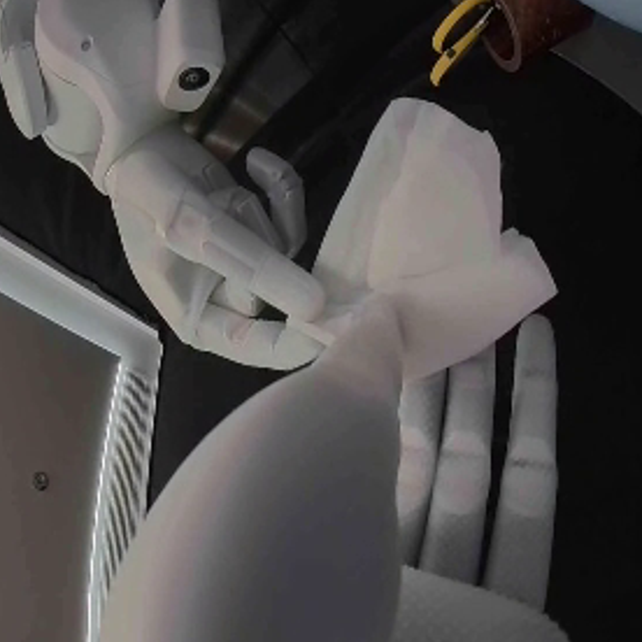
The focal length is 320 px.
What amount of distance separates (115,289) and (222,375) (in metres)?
0.806

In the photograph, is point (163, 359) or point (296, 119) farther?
point (163, 359)

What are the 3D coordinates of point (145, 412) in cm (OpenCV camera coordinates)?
(-80.2, 31.2, 126.2)

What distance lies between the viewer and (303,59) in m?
0.926

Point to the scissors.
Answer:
(464, 40)

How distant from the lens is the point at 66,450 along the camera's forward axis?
0.926m

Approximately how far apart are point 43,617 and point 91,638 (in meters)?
0.188

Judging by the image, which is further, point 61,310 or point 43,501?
point 61,310

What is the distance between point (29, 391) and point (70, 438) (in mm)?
235

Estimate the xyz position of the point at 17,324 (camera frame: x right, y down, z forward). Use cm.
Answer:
(-126.2, -5.8, 94.7)

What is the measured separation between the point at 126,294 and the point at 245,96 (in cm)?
93.8

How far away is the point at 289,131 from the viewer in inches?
41.46

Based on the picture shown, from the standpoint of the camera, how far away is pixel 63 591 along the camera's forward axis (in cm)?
67.6

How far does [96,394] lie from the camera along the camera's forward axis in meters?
1.127

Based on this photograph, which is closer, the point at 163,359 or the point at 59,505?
the point at 59,505

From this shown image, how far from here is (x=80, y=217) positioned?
1110mm

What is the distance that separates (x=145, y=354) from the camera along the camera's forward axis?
1.383 m

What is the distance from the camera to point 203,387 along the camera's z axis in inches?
42.32
